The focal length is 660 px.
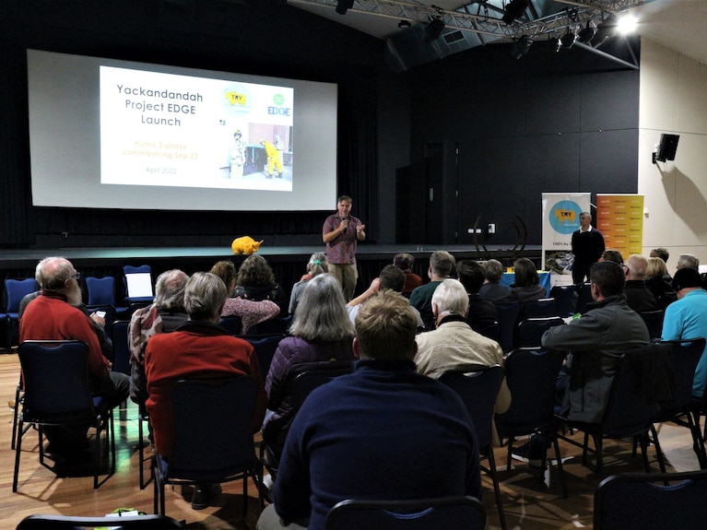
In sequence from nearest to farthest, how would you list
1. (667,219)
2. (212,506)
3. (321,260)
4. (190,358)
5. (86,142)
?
1. (190,358)
2. (212,506)
3. (321,260)
4. (86,142)
5. (667,219)

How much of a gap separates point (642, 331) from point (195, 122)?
8.44 meters

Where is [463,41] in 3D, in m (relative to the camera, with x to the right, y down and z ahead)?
(1.92, -3.90, 11.49)

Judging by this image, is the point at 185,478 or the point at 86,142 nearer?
the point at 185,478

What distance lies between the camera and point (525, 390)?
10.5 feet

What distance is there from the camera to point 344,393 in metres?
1.60

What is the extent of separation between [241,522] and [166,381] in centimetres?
87

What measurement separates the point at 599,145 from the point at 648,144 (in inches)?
31.0

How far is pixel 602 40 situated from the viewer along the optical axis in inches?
400

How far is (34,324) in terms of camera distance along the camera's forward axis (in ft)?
11.7

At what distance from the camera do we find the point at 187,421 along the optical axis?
8.51 ft

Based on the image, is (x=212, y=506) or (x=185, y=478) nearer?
(x=185, y=478)

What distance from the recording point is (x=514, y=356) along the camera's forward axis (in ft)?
10.3

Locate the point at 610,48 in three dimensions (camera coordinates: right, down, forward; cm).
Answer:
(445, -375, 1134)

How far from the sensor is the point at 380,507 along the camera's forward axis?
1.45m

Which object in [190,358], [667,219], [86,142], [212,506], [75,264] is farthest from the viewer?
[667,219]

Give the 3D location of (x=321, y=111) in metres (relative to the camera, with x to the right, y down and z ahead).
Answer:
(-0.58, -2.77, 11.84)

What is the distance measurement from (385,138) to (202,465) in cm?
1127

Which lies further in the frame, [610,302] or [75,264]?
[75,264]

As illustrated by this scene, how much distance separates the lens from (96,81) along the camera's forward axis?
9.62 m

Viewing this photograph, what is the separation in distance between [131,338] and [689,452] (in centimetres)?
333

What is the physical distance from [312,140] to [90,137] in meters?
3.80

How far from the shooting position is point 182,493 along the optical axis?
340 centimetres
